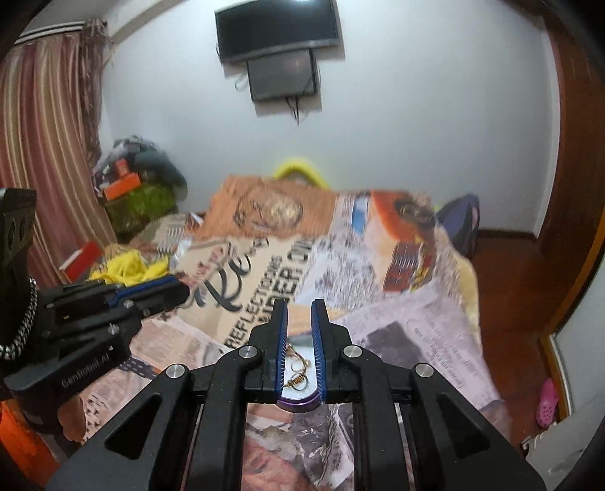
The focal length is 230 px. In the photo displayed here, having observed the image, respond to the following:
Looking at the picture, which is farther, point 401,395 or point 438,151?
point 438,151

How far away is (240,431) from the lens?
1.88 inches

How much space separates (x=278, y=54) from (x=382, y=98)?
25.98 inches

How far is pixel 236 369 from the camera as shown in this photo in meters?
0.068

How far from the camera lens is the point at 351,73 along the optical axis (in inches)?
40.97

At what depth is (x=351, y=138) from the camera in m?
1.277

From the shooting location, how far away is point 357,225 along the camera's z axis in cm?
70.2

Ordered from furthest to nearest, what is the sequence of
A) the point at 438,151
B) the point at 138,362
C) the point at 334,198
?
the point at 438,151 → the point at 334,198 → the point at 138,362

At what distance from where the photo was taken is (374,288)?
409 mm

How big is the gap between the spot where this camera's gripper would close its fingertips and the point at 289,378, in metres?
0.165

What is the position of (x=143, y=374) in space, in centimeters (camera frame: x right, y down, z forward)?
(-21.1, 17.3, 24.0)

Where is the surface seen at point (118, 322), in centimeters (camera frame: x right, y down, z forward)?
(-9.8, 4.0, 9.8)

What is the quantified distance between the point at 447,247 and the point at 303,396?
1.739 feet

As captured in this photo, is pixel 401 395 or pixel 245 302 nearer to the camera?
pixel 401 395

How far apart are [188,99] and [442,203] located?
192.3 cm

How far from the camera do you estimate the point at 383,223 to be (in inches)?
26.08

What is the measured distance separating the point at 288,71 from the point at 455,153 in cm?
114.3

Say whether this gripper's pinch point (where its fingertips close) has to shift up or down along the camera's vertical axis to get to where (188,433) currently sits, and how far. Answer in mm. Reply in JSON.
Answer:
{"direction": "down", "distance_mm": 21}

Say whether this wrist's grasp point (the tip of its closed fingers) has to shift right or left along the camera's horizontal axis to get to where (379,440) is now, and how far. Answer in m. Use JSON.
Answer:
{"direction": "right", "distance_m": 0.020}

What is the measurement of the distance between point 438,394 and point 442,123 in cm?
156.0

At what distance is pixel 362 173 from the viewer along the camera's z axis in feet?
4.563

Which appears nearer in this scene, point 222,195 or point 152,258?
point 222,195

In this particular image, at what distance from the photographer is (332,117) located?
122.4 centimetres

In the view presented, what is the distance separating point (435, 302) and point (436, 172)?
1.277 meters

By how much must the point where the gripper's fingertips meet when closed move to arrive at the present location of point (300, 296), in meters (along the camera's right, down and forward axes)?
(0.008, 0.043, 0.262)

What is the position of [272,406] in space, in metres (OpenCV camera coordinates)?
(-0.027, 0.188, 0.234)

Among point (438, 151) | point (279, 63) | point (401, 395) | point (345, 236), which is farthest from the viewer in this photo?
point (438, 151)
